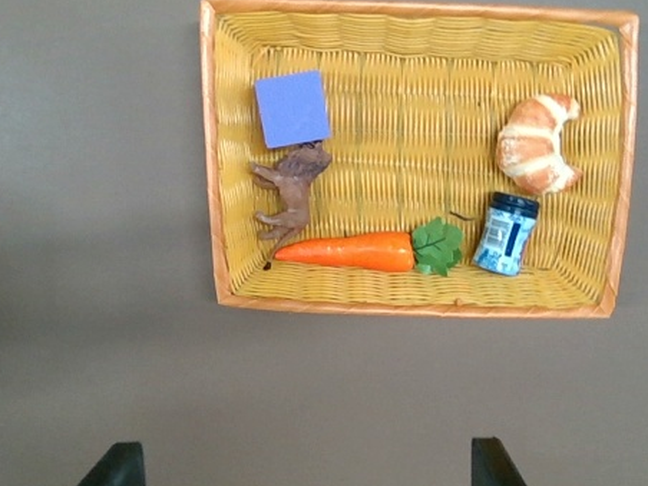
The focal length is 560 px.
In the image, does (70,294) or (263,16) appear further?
(70,294)

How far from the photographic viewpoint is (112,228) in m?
0.591

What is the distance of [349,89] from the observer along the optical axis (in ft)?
1.820

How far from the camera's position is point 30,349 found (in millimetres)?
616

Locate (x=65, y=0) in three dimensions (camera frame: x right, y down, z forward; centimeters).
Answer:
(-25.5, -23.9, 55.6)

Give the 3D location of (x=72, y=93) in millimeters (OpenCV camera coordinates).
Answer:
(-254, -151, 570)

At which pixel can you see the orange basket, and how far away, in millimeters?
[423,10], 476 millimeters

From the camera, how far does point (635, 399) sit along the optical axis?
1.987 ft

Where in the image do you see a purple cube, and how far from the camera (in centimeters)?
(293, 109), 49.9 centimeters

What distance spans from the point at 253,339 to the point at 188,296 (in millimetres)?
83

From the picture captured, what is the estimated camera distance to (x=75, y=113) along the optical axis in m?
0.574

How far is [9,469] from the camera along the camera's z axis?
64.1 centimetres

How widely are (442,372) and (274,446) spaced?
20.6 cm

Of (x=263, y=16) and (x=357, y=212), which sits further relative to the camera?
(x=357, y=212)

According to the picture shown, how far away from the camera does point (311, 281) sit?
56.2 cm

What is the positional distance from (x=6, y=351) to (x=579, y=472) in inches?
25.93

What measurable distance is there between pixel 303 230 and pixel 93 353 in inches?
10.55

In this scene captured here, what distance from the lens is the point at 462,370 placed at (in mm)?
605

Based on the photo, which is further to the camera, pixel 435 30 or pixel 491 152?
pixel 491 152
